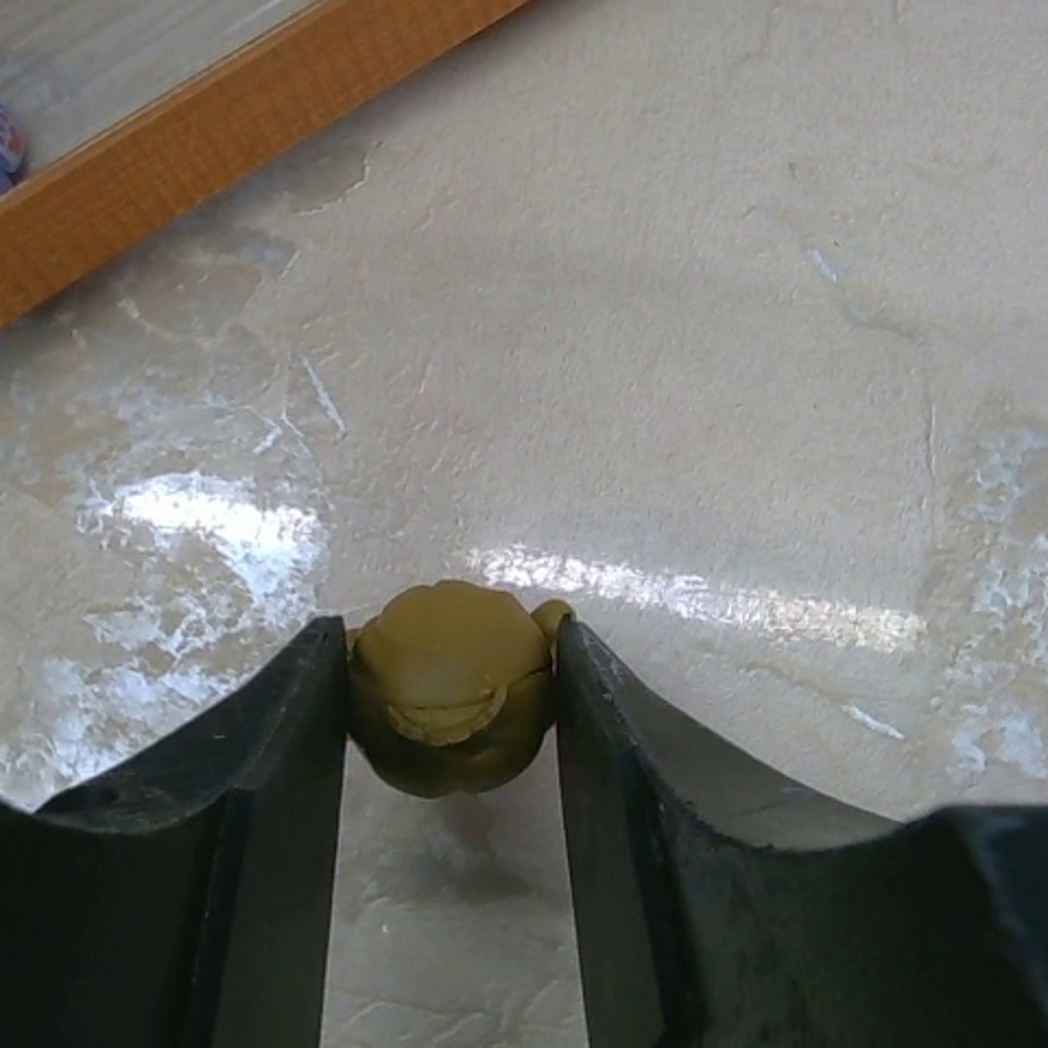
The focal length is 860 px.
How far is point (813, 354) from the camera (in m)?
0.186
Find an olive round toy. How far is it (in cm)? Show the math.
Location: (455, 660)
Edges: (432, 796), (467, 583)
Size in pixels = sqrt((467 - 432)^2 + (796 - 583)^2) = 216 px
True size: about 3.5 cm
Depth = focal length * true size / size in pixels = 860 * 3.5 / 216 = 13.9 cm
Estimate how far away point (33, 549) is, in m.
0.190
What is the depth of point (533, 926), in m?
0.172
